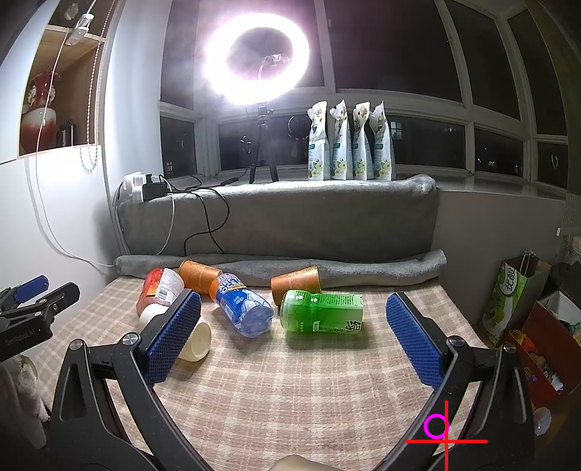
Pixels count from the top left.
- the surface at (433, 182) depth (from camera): 40.8 centimetres
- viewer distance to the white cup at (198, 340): 26.0 centimetres
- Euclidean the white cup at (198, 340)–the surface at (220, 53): 65.5 centimetres
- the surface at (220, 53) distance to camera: 44.0 centimetres
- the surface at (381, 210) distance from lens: 43.5 centimetres
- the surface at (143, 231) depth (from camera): 52.2 centimetres
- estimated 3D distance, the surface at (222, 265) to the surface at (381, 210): 35.8 centimetres
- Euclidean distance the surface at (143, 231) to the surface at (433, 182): 73.4 centimetres
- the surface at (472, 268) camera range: 45.0 centimetres
